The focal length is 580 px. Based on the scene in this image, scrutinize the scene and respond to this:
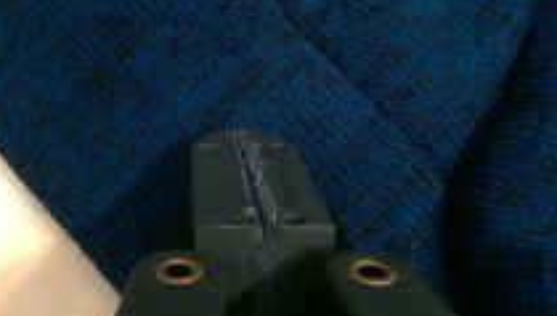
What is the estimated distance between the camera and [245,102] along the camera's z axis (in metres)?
0.12

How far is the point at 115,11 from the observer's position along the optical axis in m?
0.12

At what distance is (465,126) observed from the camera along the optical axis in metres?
0.13

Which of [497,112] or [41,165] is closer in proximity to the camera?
[41,165]

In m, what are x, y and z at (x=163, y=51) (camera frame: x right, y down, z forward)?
(-0.024, -0.022, 0.117)

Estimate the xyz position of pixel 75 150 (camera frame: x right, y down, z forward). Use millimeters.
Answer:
(-40, -2, 109)

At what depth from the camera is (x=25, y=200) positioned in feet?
0.34

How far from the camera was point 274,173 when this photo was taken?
3.42 inches

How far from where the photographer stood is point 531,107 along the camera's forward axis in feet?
0.43

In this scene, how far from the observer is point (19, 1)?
11.3 centimetres

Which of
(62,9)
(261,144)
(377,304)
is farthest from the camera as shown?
(62,9)

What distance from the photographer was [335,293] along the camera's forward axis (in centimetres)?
7.1

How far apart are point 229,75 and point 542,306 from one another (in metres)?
0.07

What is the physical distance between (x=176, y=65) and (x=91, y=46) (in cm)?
1.8

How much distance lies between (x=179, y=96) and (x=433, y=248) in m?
0.06

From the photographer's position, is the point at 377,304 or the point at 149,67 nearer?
the point at 377,304

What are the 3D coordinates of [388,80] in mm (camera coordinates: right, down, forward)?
(23, -16, 127)

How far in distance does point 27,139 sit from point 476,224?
0.298 feet

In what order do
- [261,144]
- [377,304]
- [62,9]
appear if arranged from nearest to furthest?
[377,304], [261,144], [62,9]

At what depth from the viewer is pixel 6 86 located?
4.29 inches

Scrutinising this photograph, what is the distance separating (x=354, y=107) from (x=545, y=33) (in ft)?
0.15
